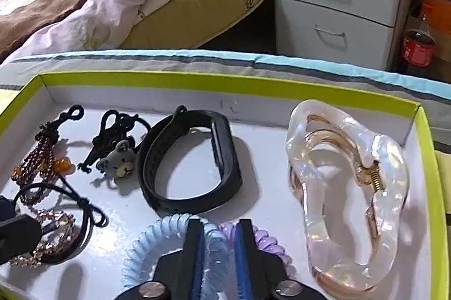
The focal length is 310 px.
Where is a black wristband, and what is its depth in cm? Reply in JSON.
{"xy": [175, 126], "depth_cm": 18.2}
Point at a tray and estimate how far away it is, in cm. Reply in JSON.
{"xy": [259, 106], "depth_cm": 18.3}
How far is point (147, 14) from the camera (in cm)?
64.2
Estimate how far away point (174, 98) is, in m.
0.199
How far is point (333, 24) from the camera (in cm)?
80.0
